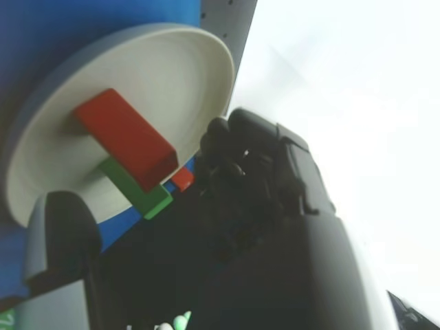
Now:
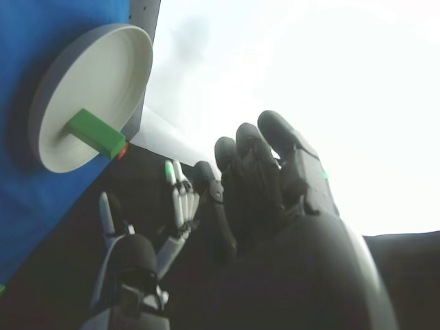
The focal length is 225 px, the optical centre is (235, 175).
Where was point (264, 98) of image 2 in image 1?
[399, 155]
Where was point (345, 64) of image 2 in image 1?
out of view
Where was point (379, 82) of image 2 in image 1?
out of view
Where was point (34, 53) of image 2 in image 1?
[7, 84]
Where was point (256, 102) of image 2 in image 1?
[383, 156]
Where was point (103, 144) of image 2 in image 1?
[137, 203]
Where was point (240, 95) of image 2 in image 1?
[357, 141]
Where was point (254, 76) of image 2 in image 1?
[393, 121]
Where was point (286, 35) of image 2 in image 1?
out of view
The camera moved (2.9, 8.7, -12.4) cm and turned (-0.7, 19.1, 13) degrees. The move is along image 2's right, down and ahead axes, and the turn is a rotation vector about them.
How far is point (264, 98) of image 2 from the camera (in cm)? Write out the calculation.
Match in image 1: (399, 155)
Lens distortion: small
Corrected for the turn = (399, 155) rotated by (0.7, -19.1, -13) degrees = (297, 132)
Disparity in y = 132 − 98 = 34 px
Pixels from centre = 132 − 175 = -43 px
Depth = (focal length × move down − pixels from centre × move ahead) / disparity = (225 × 8.7 − (-43) × (-12.4)) / 34 = (1957.5 − 533.2) / 34 = 1424.3 / 34 = 41.9 cm
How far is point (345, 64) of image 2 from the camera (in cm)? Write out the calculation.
Match in image 1: out of view, so can't triangulate
Depth ≈ 35.2 cm
